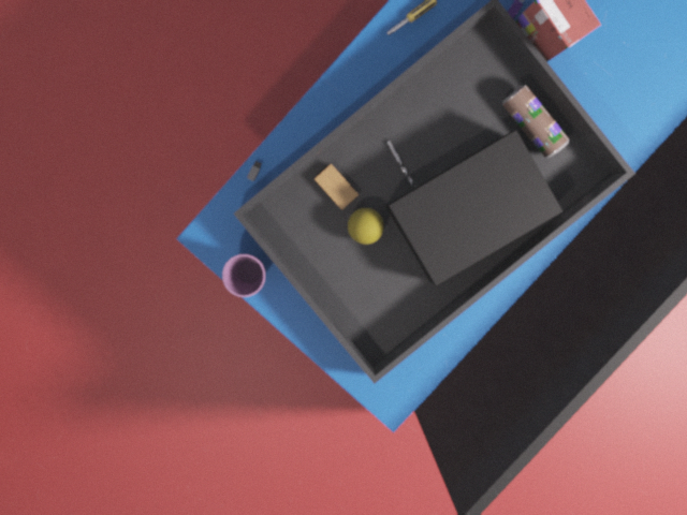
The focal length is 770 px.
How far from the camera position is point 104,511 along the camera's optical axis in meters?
2.105

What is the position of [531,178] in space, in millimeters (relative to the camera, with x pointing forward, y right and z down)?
(1354, 331, -139)

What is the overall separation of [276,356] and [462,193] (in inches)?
36.04

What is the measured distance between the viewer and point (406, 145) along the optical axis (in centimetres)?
143.8

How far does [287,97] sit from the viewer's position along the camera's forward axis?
2.044 m

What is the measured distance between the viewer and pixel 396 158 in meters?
1.431

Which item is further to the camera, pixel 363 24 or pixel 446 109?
pixel 363 24

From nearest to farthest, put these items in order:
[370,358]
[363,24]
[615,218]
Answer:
[370,358] → [615,218] → [363,24]

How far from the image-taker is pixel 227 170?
6.737ft

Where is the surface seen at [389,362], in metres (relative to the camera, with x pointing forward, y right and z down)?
(1.408, 0.084, 0.192)

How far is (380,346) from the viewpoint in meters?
1.460

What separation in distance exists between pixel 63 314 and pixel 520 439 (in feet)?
4.246

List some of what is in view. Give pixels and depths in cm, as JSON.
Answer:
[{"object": "ball", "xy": [365, 225], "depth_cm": 137.9}, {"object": "screwdriver", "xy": [414, 14], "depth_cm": 140.9}, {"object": "box", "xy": [473, 208], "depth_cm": 135.6}, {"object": "cup", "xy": [244, 276], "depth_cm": 144.6}]

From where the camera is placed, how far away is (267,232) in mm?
1443

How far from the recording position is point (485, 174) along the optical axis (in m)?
1.352

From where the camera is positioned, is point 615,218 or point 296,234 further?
point 615,218

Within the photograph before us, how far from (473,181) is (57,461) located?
56.63 inches

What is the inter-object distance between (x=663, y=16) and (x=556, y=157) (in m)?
0.325
